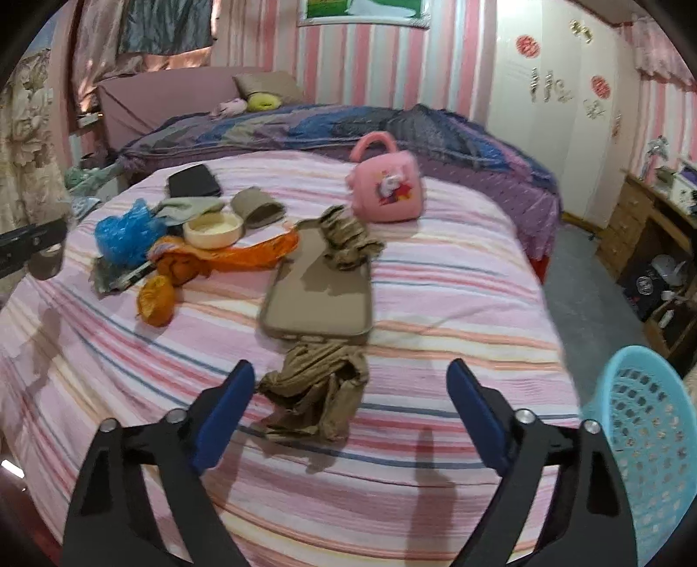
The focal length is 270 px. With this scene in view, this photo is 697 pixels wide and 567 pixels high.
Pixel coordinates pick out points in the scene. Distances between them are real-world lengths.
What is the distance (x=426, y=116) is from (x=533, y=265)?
127.6cm

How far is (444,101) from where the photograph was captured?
80.94 inches

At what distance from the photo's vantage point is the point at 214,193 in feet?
1.085

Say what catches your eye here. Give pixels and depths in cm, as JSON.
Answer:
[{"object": "phone case", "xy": [317, 297], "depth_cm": 19.3}, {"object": "crumpled brown paper", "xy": [314, 392], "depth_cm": 10.8}]

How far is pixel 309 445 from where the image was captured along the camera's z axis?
11.5 cm

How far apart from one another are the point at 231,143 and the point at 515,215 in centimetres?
104.9

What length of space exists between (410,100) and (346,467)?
9.395 ft

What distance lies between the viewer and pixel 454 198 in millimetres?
341

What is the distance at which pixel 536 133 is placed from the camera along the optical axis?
1495 millimetres

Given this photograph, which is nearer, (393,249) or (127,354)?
(127,354)

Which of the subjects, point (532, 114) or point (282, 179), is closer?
point (282, 179)

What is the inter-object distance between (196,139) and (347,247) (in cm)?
115.6

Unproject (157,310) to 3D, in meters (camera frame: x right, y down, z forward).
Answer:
(-0.138, 0.018, 0.157)

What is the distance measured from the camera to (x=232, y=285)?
0.656ft

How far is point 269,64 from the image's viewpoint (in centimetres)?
212.2

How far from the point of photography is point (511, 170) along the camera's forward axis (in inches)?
26.82

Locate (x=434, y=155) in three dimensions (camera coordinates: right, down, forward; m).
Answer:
(0.261, -0.404, 0.729)
